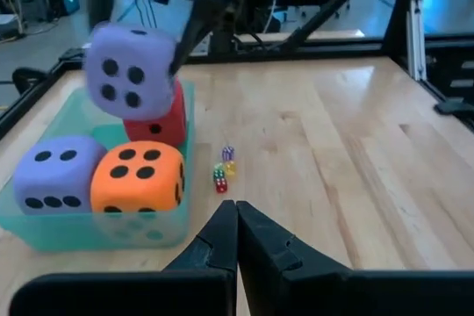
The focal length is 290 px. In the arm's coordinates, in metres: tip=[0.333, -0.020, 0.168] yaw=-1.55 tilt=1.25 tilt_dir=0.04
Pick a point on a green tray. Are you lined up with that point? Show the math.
Green tray: pixel (8, 215)
Going straight down, the gripper lands: below the picture
Error right in the picture ~ -0.196 m
Error up in the picture ~ 0.093 m
Picture right, in the arm's axes = (cos(yaw), sin(yaw)) = (cos(-1.55), sin(-1.55)) = (0.021, -1.000)
Picture up, in the arm's axes = (-sin(yaw), cos(yaw)) = (1.000, 0.021)
Move = error right * picture right + error up * picture up = -0.196 * (0.021, -1.000) + 0.093 * (1.000, 0.021) = (0.089, 0.198) m
New position = tip + move = (0.333, -0.020) + (0.089, 0.198) = (0.422, 0.178) m
Length of the move = sqrt(0.089**2 + 0.198**2) = 0.217 m
Lined up (within 0.02 m)? 0.217 >= 0.02, so no
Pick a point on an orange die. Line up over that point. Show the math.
Orange die: pixel (140, 179)
Going straight down, the gripper lands: below the picture
Error right in the picture ~ -0.076 m
Error up in the picture ~ 0.113 m
Picture right, in the arm's axes = (cos(yaw), sin(yaw)) = (cos(-1.55), sin(-1.55)) = (0.021, -1.000)
Picture up, in the arm's axes = (-sin(yaw), cos(yaw)) = (1.000, 0.021)
Move = error right * picture right + error up * picture up = -0.076 * (0.021, -1.000) + 0.113 * (1.000, 0.021) = (0.111, 0.078) m
New position = tip + move = (0.333, -0.020) + (0.111, 0.078) = (0.444, 0.058) m
Length of the move = sqrt(0.111**2 + 0.078**2) = 0.136 m
Lined up before the move (within 0.02 m)? 0.136 >= 0.02, so no
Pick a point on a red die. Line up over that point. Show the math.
Red die: pixel (161, 125)
Going straight down, the gripper lands: below the picture
Error right in the picture ~ -0.069 m
Error up in the picture ~ 0.201 m
Picture right, in the arm's axes = (cos(yaw), sin(yaw)) = (cos(-1.55), sin(-1.55)) = (0.021, -1.000)
Picture up, in the arm's axes = (-sin(yaw), cos(yaw)) = (1.000, 0.021)
Move = error right * picture right + error up * picture up = -0.069 * (0.021, -1.000) + 0.201 * (1.000, 0.021) = (0.200, 0.073) m
New position = tip + move = (0.333, -0.020) + (0.200, 0.073) = (0.533, 0.053) m
Length of the move = sqrt(0.200**2 + 0.073**2) = 0.213 m
Lined up before the move (within 0.02 m)? 0.213 >= 0.02, so no
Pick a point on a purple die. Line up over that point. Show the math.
Purple die: pixel (59, 175)
Going straight down, the gripper lands: below the picture
Error right in the picture ~ -0.152 m
Error up in the picture ~ 0.120 m
Picture right, in the arm's axes = (cos(yaw), sin(yaw)) = (cos(-1.55), sin(-1.55)) = (0.021, -1.000)
Picture up, in the arm's axes = (-sin(yaw), cos(yaw)) = (1.000, 0.021)
Move = error right * picture right + error up * picture up = -0.152 * (0.021, -1.000) + 0.120 * (1.000, 0.021) = (0.117, 0.155) m
New position = tip + move = (0.333, -0.020) + (0.117, 0.155) = (0.450, 0.135) m
Length of the move = sqrt(0.117**2 + 0.155**2) = 0.194 m
Lined up before the move (within 0.02 m)? 0.194 >= 0.02, so no
